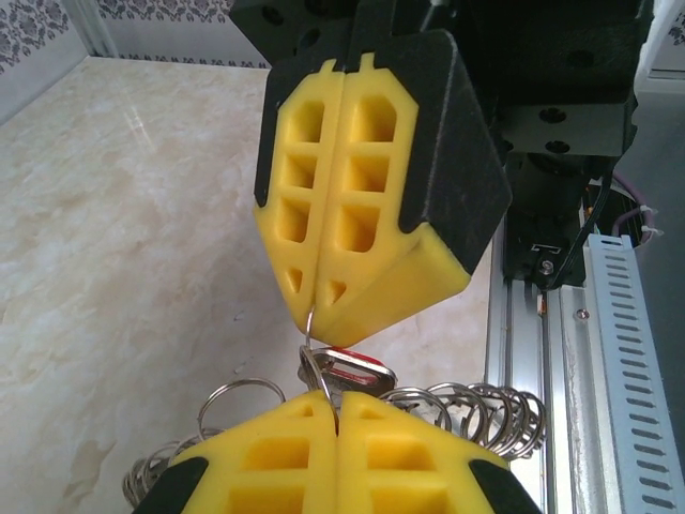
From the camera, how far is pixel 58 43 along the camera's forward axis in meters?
0.73

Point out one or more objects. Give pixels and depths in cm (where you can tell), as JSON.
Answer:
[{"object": "keyring", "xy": [471, 411]}, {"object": "counter", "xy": [130, 237], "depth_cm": 45.6}, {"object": "key", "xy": [359, 365]}]

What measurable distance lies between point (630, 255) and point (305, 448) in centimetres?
43.2

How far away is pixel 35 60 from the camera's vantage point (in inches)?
27.37

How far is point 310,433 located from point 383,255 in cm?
3.7

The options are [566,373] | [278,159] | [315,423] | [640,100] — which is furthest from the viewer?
[640,100]

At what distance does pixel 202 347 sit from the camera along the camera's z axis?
0.37 m

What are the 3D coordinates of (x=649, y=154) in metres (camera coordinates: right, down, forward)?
(0.362, -0.122, 0.480)

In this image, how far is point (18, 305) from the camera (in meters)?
0.41

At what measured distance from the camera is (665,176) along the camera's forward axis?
0.46m

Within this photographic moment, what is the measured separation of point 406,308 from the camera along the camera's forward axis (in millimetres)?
105

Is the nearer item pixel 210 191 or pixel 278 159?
pixel 278 159

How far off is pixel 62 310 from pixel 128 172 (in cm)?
20.1

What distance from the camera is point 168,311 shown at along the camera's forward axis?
0.39m

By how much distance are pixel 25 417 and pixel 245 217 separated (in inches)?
10.34

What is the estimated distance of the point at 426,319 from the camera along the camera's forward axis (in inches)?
14.51

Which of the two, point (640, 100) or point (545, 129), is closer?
point (545, 129)

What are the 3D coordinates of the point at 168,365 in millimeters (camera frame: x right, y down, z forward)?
(-142, 89, 357)
